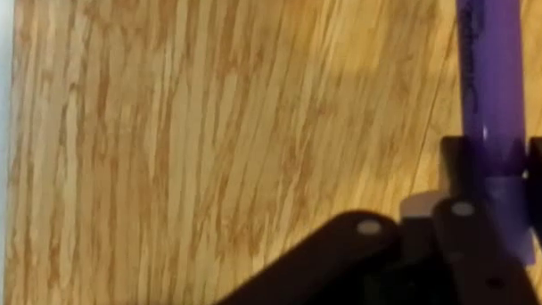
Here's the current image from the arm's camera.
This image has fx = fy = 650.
The distance between the lens and the purple marker at (488, 1) is 6.2 inches.
Taking depth into account, the purple marker at (488, 1) and the shelf at (209, 98) are 4.2 inches apart.
The straight-line distance between pixel (15, 24) and pixel (531, 164) is 6.2 inches.
